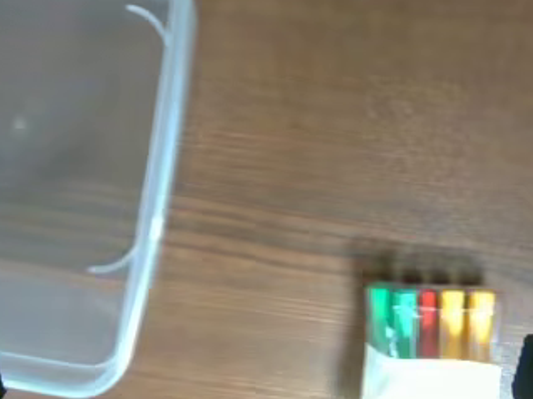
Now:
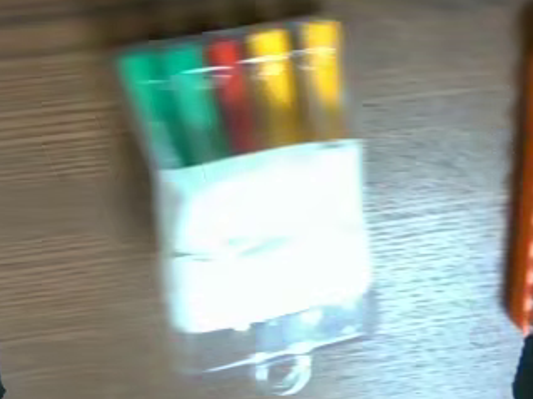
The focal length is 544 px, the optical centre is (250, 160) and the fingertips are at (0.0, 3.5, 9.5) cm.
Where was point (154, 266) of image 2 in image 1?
out of view
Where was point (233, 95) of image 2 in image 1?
[427, 323]
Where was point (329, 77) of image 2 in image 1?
[485, 325]
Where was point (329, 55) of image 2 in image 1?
[487, 313]
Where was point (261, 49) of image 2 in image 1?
[448, 300]
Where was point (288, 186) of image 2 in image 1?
[452, 384]
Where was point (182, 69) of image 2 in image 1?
[404, 302]
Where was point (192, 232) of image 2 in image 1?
[386, 398]
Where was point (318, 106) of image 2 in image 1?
[475, 341]
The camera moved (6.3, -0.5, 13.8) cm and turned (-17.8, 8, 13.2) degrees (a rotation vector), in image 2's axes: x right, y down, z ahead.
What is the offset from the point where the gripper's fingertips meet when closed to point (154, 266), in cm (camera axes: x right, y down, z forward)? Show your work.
Match in image 1: out of view, so can't triangulate
Depth ≈ 19.5 cm
Right of the camera = (x − centre x) × depth / focal length = (154 − 250) × 19.5 / 544 = -3.4 cm
Down from the camera = (y − centre y) × depth / focal length = (266 − 160) × 19.5 / 544 = 3.8 cm
Offset = (right, down, depth) − fingertips = (-3.4, 3.8, 19.5) − (0.0, 3.5, 9.5) = (-3.4, 0.3, 10.0) cm
Would closing now pinch that exact spot? no
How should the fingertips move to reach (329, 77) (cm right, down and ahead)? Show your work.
Match in image 1: (485, 325)
Lens distortion: small
With the camera's turn undone = (485, 325) rotated by (17.8, -8, -13.2) degrees = (404, 104)
Parallax in x = 404 − 329 = 75 px
Pixels from centre = 404 − 250 = 154 px
Depth = (focal length × move right − pixels from centre × move ahead) / parallax = (544 × 6.3 − 154 × 13.8) / 75 = (3427.2 − 2125.2) / 75 = 1302 / 75 = 17.4 cm
Right of the camera = (x − centre x) × depth / focal length = (329 − 250) × 17.4 / 544 = 2.5 cm
Down from the camera = (y − centre y) × depth / focal length = (77 − 160) × 17.4 / 544 = -2.7 cm
Offset = (right, down, depth) − fingertips = (2.5, -2.7, 17.4) − (0.0, 3.5, 9.5) = (2.5, -6.2, 7.9) cm
Would closing now pinch that exact spot? no
